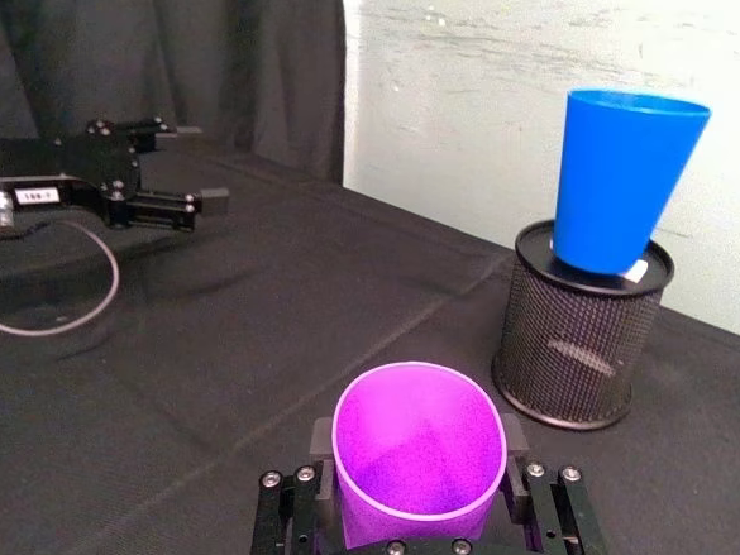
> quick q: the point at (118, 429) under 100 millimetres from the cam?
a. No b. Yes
a. No
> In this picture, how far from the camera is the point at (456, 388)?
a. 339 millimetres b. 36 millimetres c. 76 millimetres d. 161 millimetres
d. 161 millimetres
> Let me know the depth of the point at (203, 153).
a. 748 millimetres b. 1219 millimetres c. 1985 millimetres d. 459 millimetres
a. 748 millimetres
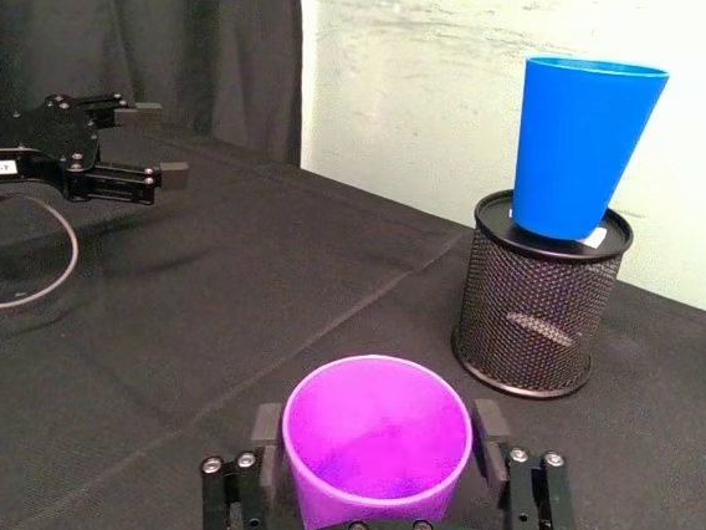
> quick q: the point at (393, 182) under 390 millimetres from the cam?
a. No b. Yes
a. No
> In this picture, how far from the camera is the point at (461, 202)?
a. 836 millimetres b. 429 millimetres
a. 836 millimetres
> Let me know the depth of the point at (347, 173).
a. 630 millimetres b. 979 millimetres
b. 979 millimetres
